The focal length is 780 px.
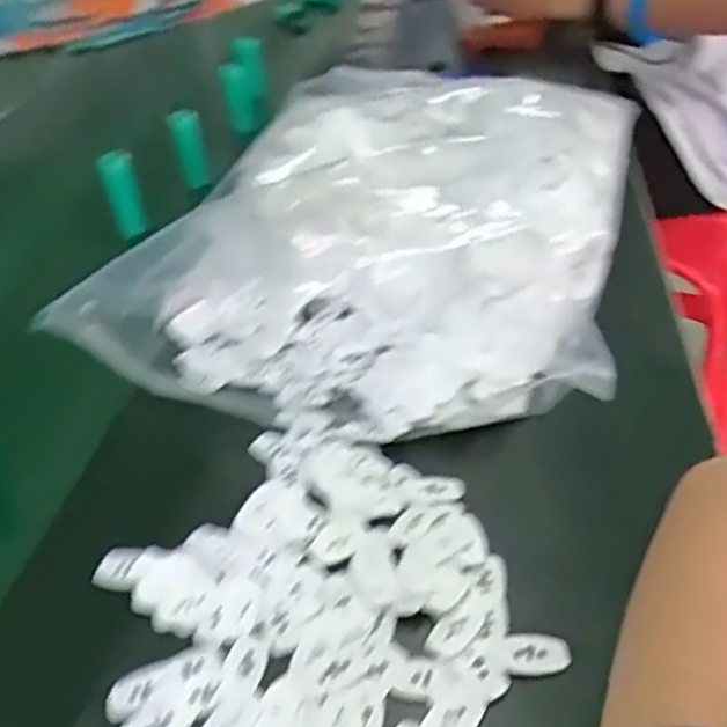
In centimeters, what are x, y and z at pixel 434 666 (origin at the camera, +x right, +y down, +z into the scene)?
(3.0, 12.6, 32.3)

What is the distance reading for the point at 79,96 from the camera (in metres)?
1.198

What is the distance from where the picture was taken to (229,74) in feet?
2.682

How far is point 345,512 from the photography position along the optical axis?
15.33 inches

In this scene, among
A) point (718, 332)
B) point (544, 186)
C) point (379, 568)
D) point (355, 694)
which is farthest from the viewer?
point (718, 332)

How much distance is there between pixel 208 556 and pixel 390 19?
1.052 meters

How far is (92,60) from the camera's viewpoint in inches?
46.90

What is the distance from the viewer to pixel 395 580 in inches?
13.91

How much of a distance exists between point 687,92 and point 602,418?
0.697 metres

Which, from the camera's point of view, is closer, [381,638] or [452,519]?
[381,638]

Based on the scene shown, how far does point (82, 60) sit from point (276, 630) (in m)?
1.102

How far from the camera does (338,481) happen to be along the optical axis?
1.336ft

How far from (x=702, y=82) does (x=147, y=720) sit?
0.938m

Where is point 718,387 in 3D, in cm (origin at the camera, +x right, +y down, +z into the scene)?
(57.5, 3.9, 126.1)

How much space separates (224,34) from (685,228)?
73.5cm

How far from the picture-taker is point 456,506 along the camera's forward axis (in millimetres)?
389

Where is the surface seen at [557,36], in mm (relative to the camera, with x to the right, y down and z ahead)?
(248, -419, 997)

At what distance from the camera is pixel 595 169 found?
1.845ft

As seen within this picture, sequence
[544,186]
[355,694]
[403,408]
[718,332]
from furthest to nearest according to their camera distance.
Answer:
[718,332] > [544,186] > [403,408] > [355,694]

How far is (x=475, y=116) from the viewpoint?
61.2cm

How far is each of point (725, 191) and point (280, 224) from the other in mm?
722

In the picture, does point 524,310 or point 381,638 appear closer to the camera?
point 381,638

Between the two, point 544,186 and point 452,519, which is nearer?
point 452,519
